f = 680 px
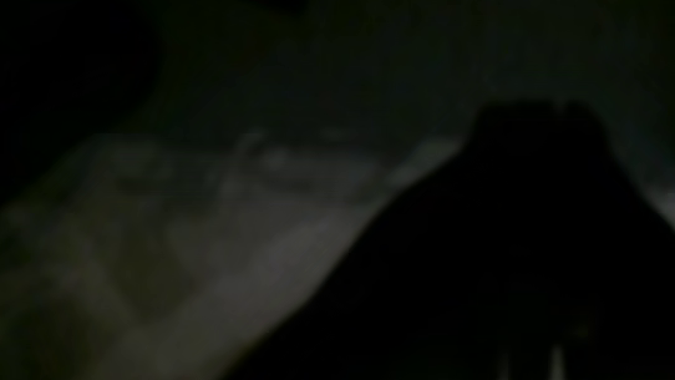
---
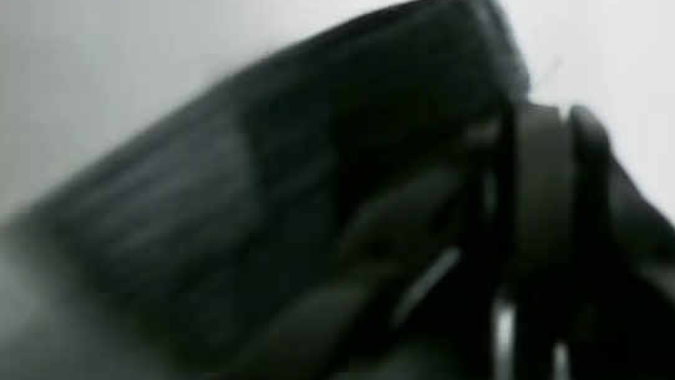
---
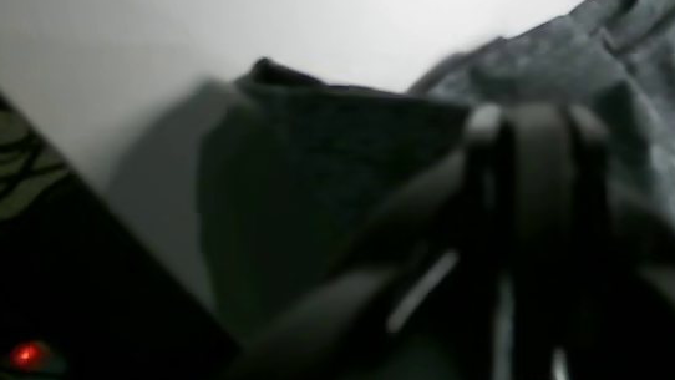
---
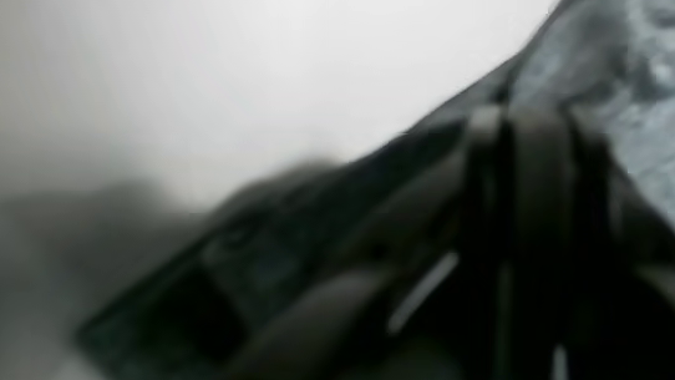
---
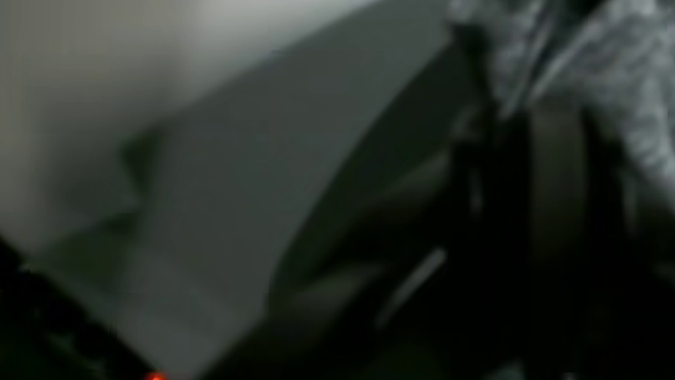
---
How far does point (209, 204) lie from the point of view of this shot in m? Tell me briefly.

Depth: 0.156 metres.

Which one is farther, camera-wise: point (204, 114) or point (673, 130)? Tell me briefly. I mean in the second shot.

The farther one is point (673, 130).

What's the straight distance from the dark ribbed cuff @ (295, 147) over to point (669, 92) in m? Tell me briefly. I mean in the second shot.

~0.113 metres

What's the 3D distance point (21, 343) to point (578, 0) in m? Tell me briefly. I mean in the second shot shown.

Roughly 0.140 metres in a straight line.

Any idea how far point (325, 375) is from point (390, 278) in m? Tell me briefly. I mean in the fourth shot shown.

Best guess: 0.017 metres.

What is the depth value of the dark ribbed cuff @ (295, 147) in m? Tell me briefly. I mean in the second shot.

0.135 metres.

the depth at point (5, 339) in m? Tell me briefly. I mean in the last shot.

Roughly 0.146 metres.

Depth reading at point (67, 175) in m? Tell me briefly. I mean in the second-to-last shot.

Roughly 0.153 metres.

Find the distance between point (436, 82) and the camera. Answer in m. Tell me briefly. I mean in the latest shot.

I'd say 0.166 metres.

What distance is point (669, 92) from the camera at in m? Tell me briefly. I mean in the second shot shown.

Close to 0.180 metres.

